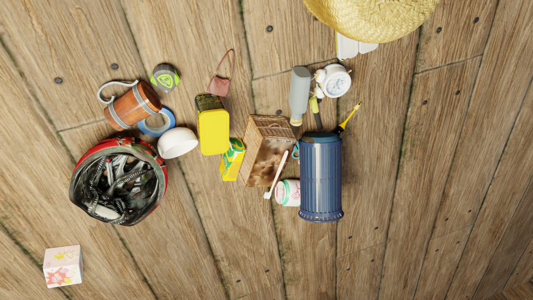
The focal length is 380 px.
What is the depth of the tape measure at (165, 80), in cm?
90.8
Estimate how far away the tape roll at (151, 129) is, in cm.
98.0
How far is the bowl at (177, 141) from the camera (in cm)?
100.1
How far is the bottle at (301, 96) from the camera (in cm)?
104.3
